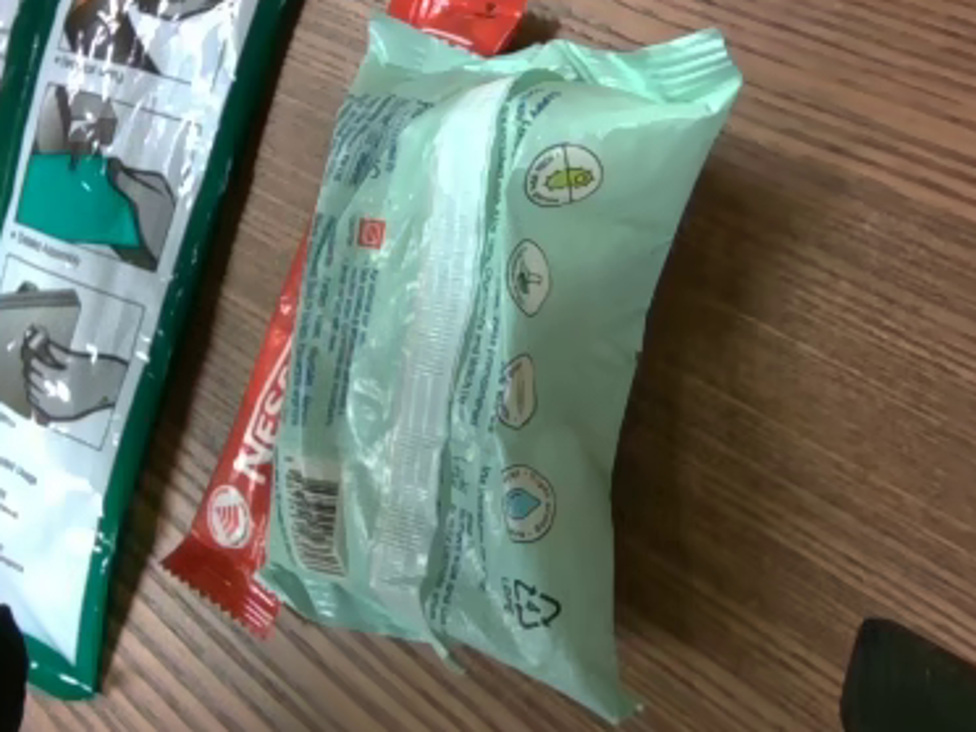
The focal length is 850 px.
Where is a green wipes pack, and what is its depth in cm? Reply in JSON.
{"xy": [515, 161], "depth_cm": 13.5}
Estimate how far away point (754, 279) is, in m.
0.161
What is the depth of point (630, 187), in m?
0.139
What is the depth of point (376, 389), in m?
0.155
